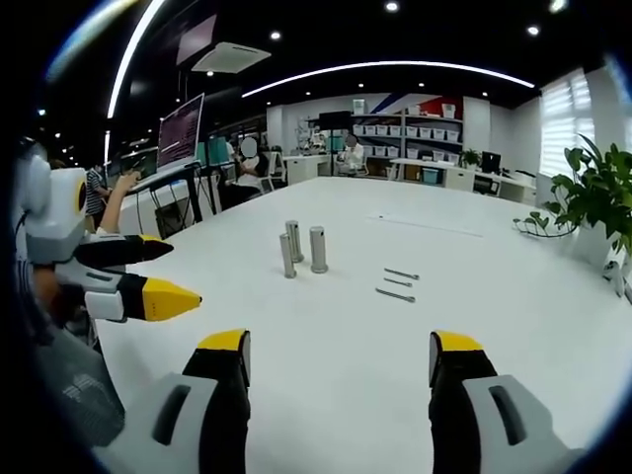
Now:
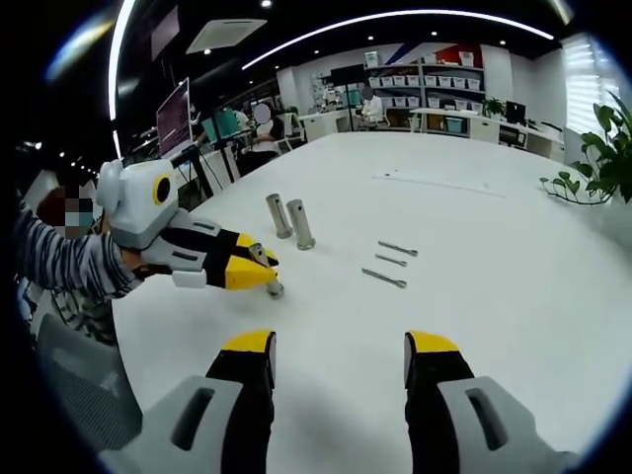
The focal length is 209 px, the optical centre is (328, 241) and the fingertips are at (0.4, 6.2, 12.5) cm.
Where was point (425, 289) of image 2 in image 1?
[430, 303]
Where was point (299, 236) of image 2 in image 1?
[315, 260]
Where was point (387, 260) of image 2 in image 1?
[395, 282]
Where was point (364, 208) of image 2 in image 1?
[366, 243]
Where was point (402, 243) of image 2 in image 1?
[404, 270]
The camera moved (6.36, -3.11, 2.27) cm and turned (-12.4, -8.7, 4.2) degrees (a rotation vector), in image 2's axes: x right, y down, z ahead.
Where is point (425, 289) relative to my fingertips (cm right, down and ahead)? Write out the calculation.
Same point in image 1: (430, 303)
Lens distortion: too large to triangulate
Depth: about 19.0 cm
Right of the camera: about 9.6 cm
Down from the camera: about 4.9 cm
From the fingertips = (right, down, depth) - fingertips = (9.6, 4.9, 19.0) - (0.4, 6.2, 12.5) = (9.2, -1.3, 6.5) cm
Would the fingertips close on that exact spot? no
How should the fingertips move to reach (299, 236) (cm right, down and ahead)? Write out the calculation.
Same point in image 1: (315, 260)
Lens distortion: small
With the camera's turn undone = (315, 260) rotated by (12.4, 8.7, -4.2) degrees = (347, 214)
Parallax in x = 347 - 299 = 48 px
Pixels from centre = 347 - 328 = 19 px
Depth = (focal length * move right - pixels from centre * move ahead) / parallax = (209 * 6.36 - 19 * 2.27) / 48 = (1329.24 - 43.13) / 48 = 1286.11 / 48 = 26.8 cm
Right of the camera = (x - centre x) * depth / focal length = (299 - 328) * 26.8 / 209 = -3.7 cm
Down from the camera = (y - centre y) * depth / focal length = (236 - 241) * 26.8 / 209 = -0.6 cm
From the fingertips = (right, down, depth) - fingertips = (-3.7, -0.6, 26.8) - (0.4, 6.2, 12.5) = (-4.1, -6.8, 14.3) cm
Would the fingertips close on that exact spot? no
